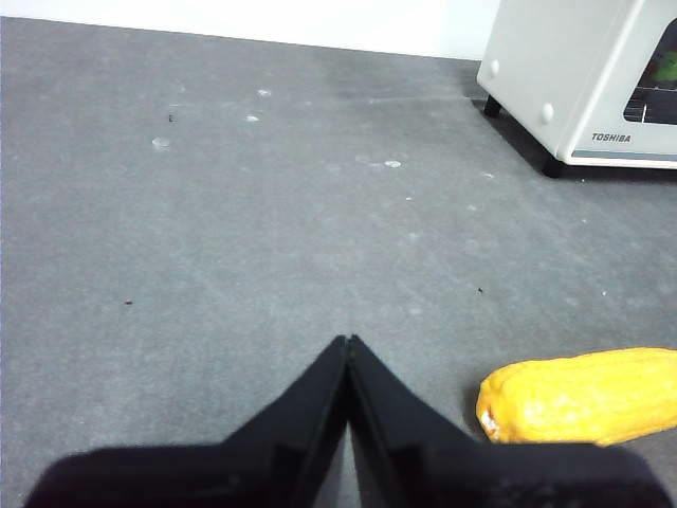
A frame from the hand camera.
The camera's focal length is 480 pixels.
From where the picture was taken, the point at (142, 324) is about 0.258 m away.
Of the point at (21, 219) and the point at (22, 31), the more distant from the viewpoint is the point at (22, 31).
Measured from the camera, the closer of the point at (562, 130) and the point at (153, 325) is the point at (153, 325).
